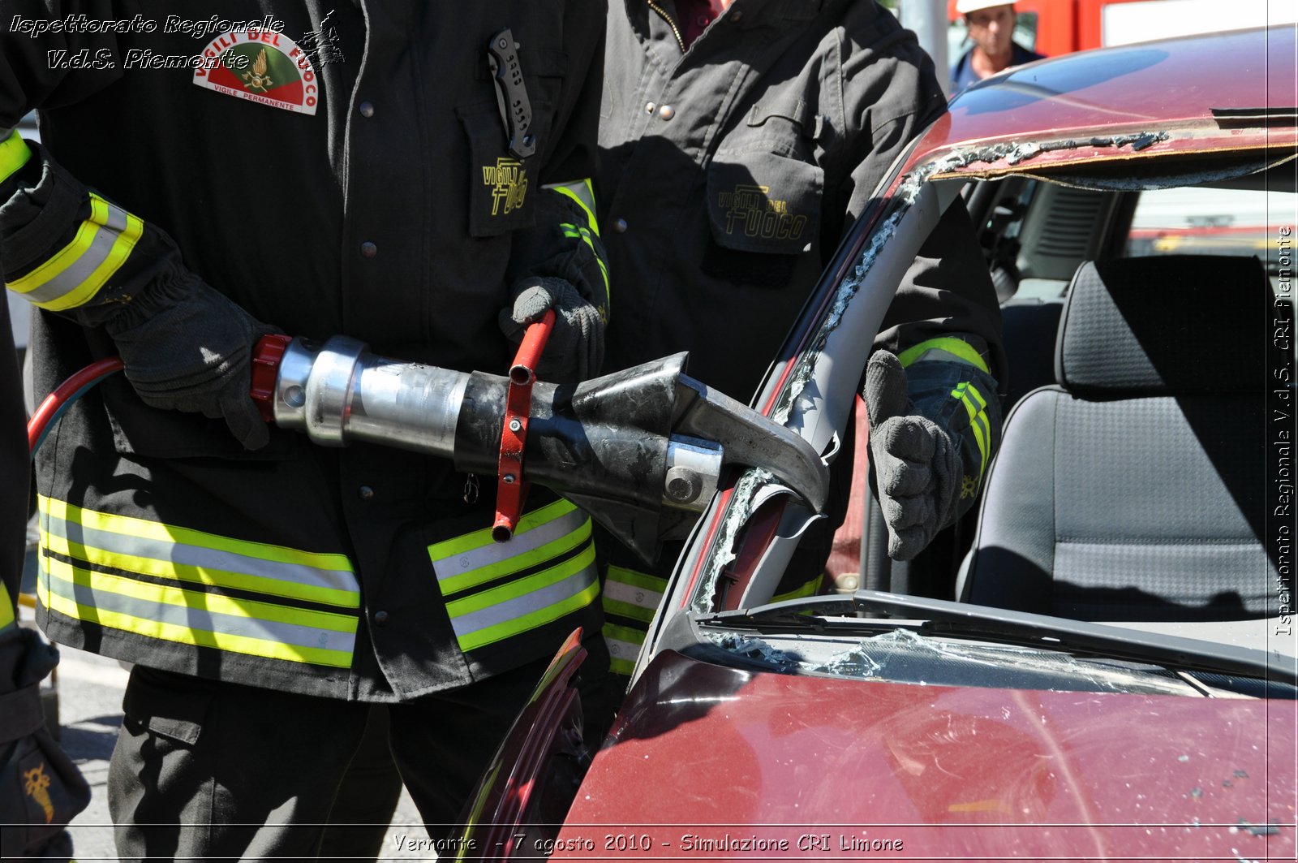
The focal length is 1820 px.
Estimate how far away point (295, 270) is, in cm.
206.7
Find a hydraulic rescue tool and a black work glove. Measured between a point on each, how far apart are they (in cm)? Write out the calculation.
Hydraulic rescue tool: pixel (529, 429), depth ≈ 198.8 cm
Black work glove: pixel (927, 445), depth ≈ 210.2 cm
Difference across the image ≈ 45.2 cm
Depth difference = 210.2 - 198.8 = 11.4 cm
Straight-line distance = √(difference across the image² + depth difference²) = √(45.2² + 11.4²) = 46.6 cm
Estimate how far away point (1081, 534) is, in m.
2.569
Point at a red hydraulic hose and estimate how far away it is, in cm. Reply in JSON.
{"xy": [66, 399], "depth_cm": 198.3}
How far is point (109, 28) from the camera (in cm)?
193.0
